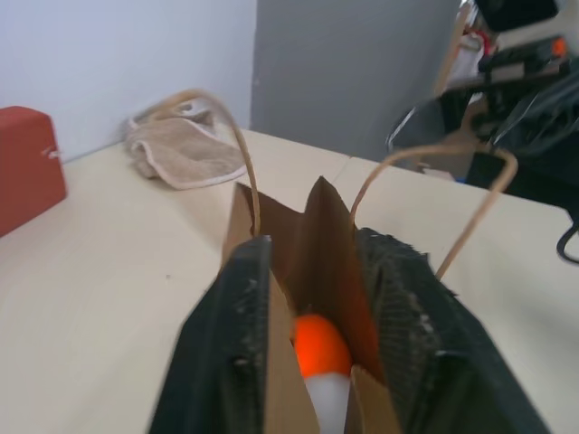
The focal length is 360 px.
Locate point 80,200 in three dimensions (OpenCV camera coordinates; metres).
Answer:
(-0.293, -0.026, 0.496)

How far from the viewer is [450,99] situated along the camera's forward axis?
0.754 ft

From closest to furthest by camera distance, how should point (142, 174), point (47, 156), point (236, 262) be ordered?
1. point (236, 262)
2. point (47, 156)
3. point (142, 174)

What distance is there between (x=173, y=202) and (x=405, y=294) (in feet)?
1.599

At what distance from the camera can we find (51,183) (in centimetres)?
45.9

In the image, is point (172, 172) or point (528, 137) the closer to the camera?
point (528, 137)

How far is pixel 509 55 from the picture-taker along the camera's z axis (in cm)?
19.9

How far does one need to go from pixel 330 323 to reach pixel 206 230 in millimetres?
228

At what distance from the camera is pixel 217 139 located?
652mm

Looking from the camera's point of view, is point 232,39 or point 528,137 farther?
point 232,39

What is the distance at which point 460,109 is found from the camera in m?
0.228

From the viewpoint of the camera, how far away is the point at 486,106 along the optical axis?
0.214 meters

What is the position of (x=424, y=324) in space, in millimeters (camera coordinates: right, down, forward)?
(25, 20, 66)

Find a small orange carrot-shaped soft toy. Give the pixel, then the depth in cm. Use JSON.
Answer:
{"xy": [318, 347], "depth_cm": 28.2}

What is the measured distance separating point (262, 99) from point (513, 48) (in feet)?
2.872

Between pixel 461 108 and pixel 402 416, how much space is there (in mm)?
209

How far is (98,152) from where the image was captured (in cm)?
61.8

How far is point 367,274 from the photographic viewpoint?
88 millimetres
